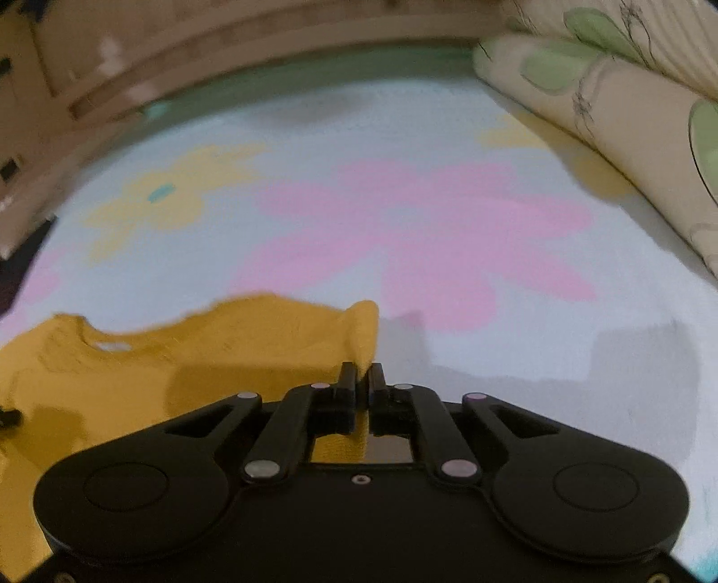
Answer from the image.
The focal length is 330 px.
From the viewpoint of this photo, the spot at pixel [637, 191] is 23.9cm away.
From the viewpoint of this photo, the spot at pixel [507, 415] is 7.9cm away.
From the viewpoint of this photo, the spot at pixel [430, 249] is 22.4cm away.
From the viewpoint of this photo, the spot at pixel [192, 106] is 62.4cm away.
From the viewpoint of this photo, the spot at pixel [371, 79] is 52.9cm away.
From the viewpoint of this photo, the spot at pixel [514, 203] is 24.5cm away.
